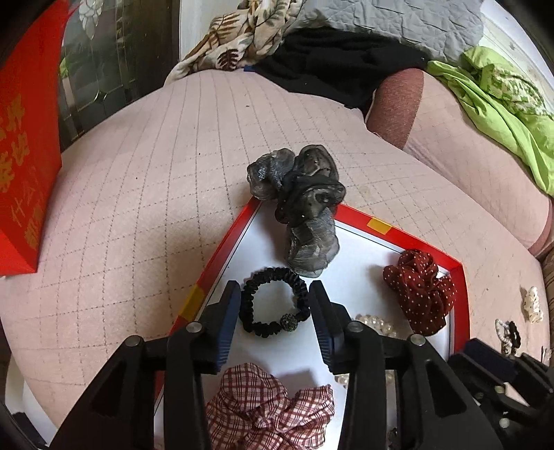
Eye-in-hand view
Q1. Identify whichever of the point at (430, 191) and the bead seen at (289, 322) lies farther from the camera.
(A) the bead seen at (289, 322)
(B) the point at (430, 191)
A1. (B) the point at (430, 191)

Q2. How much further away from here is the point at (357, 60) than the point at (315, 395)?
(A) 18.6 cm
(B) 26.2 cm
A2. (B) 26.2 cm

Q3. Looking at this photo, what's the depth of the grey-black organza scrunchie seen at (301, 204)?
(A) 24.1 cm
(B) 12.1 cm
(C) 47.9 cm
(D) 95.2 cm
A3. (B) 12.1 cm

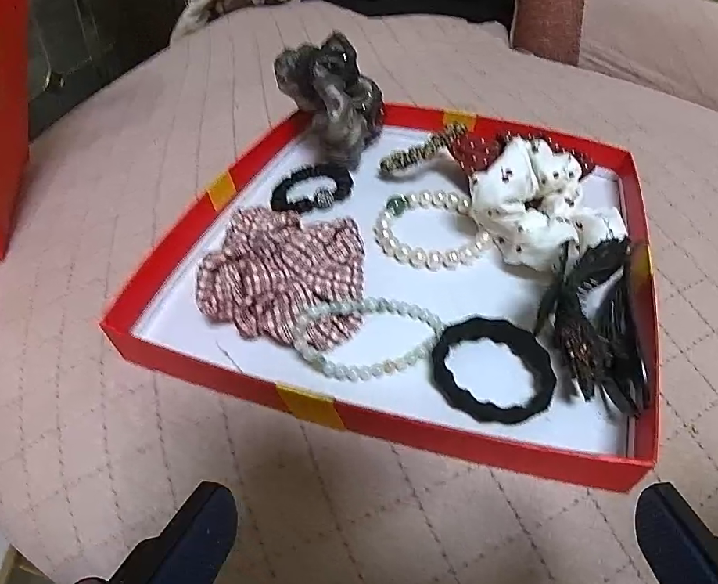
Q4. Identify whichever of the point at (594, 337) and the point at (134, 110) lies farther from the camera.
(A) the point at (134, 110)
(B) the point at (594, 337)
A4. (A) the point at (134, 110)

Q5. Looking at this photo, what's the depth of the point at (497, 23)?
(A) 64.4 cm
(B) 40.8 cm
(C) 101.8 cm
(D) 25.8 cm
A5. (A) 64.4 cm

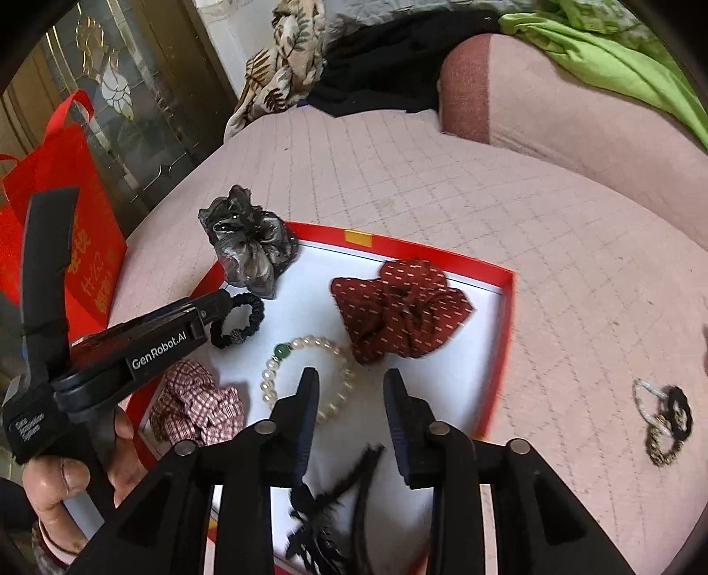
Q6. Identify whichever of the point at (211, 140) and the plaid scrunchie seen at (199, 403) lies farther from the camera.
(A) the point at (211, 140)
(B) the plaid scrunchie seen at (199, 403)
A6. (A) the point at (211, 140)

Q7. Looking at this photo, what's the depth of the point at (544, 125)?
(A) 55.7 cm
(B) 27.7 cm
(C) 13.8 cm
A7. (B) 27.7 cm

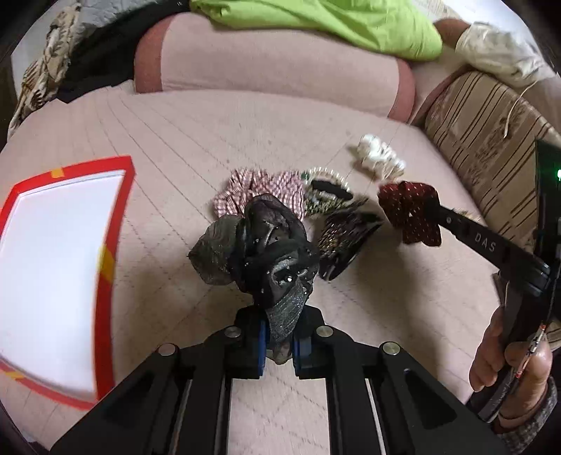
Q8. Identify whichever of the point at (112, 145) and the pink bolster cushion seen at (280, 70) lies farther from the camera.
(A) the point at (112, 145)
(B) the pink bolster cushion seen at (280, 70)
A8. (B) the pink bolster cushion seen at (280, 70)

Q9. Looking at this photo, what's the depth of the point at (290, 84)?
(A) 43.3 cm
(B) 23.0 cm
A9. (A) 43.3 cm

